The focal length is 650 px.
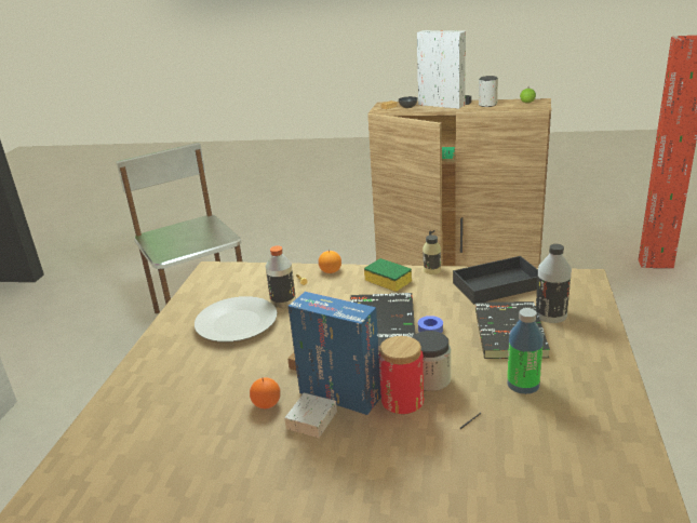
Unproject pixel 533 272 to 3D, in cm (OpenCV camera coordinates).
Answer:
(46.2, 2.9, 166.1)

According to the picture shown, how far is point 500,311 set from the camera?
150.9cm

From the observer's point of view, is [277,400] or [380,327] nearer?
[277,400]

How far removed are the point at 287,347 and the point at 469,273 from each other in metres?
0.518

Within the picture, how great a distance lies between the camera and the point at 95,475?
1.154m

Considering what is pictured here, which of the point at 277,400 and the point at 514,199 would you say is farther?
the point at 514,199

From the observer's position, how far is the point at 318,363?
4.131ft

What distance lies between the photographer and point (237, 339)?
4.870ft

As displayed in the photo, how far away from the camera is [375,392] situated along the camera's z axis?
4.165 ft

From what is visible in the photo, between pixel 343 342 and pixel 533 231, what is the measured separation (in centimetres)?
177.2

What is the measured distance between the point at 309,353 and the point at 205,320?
1.395ft

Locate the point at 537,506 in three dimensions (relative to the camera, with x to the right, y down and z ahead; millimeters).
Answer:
(297, 385, 1041)

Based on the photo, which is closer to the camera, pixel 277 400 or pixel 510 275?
pixel 277 400

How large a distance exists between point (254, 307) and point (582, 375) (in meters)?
0.773

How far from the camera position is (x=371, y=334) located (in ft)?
3.956

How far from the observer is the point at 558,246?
4.731ft

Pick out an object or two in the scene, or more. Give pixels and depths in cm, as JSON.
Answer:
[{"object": "jar", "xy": [401, 374], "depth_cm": 120.1}, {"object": "sponge", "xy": [388, 275], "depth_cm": 166.7}, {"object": "plate", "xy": [236, 319], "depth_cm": 159.2}, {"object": "bottle", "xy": [280, 279], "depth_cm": 159.7}]

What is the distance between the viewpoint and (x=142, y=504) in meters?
1.090
